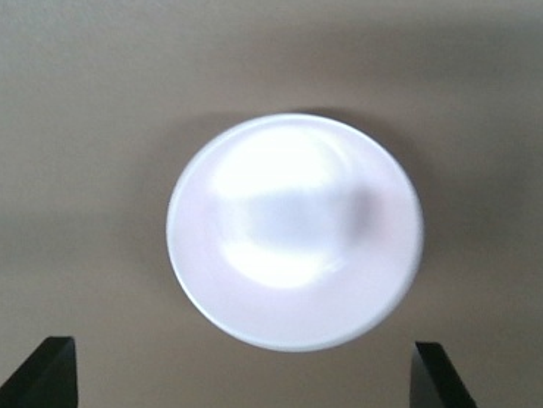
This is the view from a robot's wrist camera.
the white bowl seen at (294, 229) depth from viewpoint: 12.0 in
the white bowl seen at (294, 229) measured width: 4.8 in
